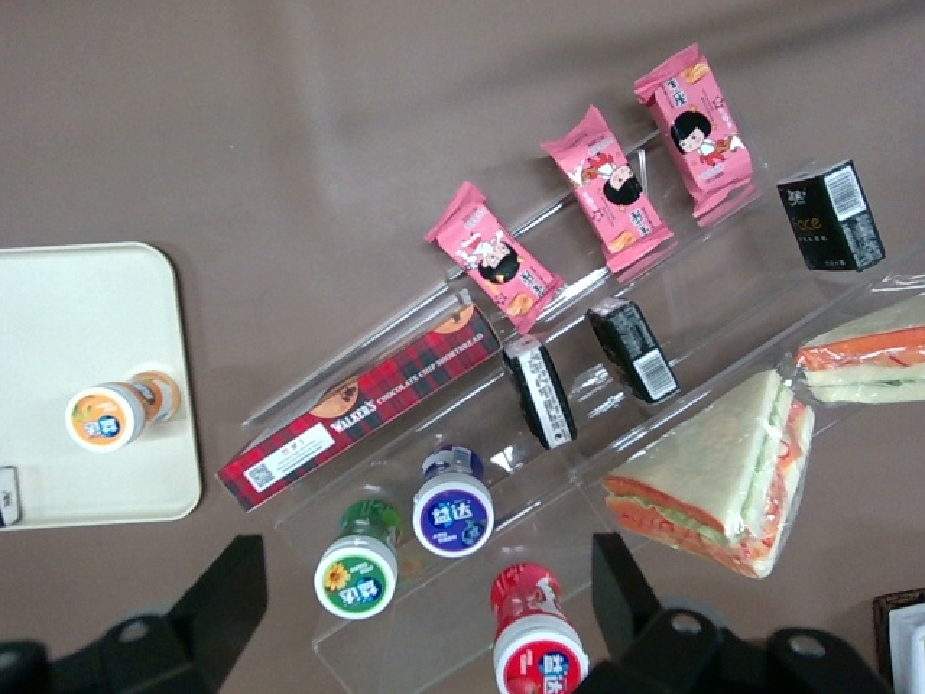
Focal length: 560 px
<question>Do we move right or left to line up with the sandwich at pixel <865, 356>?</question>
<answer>right</answer>
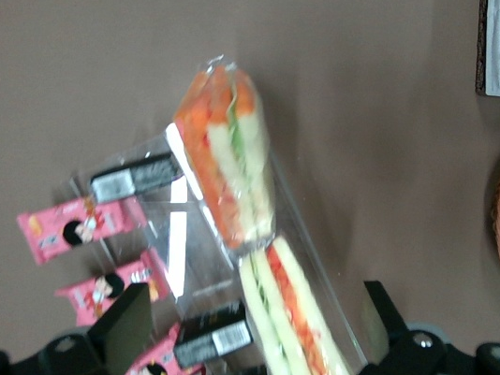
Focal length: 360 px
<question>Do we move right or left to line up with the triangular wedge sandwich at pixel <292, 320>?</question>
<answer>right</answer>
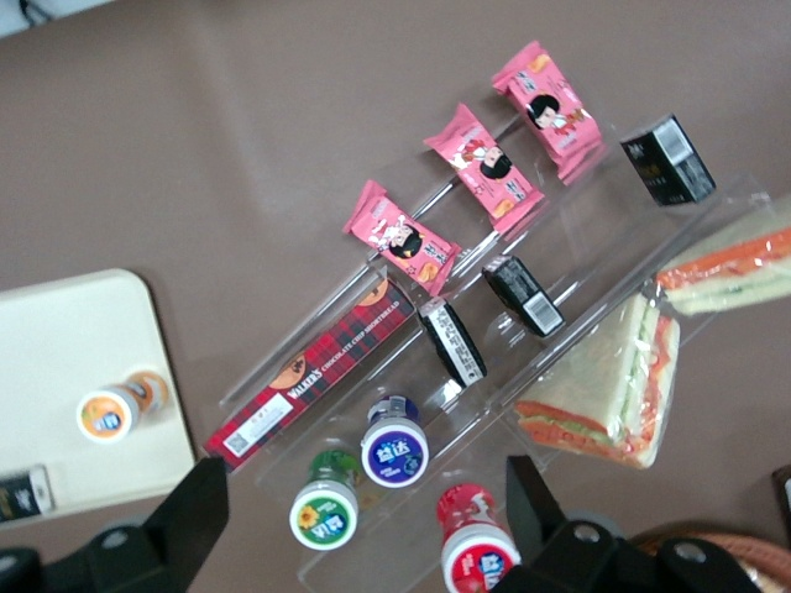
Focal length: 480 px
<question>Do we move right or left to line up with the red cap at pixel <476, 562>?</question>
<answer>right</answer>
